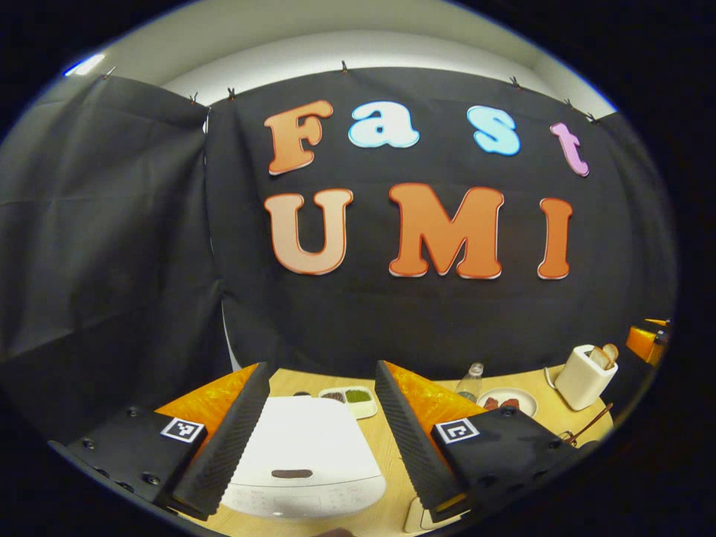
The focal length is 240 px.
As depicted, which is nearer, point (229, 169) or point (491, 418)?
point (491, 418)

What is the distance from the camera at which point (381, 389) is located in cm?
13.2

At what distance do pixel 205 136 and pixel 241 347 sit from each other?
3.795 ft

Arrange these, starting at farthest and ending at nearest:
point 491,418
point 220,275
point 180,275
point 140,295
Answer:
point 220,275 > point 180,275 > point 140,295 > point 491,418

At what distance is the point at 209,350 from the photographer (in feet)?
2.681

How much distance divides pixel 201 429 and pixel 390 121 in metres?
0.821

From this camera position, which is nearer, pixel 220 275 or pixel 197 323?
pixel 197 323

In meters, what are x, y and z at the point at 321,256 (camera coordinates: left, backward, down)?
(0.113, -0.739, -0.041)

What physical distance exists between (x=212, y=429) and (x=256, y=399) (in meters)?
0.048

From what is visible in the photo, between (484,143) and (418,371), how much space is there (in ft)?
2.757

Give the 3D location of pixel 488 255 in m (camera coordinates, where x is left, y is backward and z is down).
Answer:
(-0.368, -0.599, -0.041)

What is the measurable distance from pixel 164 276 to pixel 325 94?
93.9 cm

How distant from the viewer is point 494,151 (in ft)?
1.798

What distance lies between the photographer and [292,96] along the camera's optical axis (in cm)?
66.4

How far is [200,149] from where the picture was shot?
0.756 meters

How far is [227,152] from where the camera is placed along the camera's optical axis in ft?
2.566

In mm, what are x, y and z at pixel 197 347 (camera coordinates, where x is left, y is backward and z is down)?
(633, -750, 366)

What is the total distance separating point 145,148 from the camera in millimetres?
477

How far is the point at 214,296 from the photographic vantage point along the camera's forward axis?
883mm

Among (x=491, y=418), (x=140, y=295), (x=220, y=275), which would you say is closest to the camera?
(x=491, y=418)

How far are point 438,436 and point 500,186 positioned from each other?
716 mm

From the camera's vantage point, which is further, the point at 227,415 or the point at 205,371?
the point at 205,371

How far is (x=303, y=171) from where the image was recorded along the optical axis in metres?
0.713
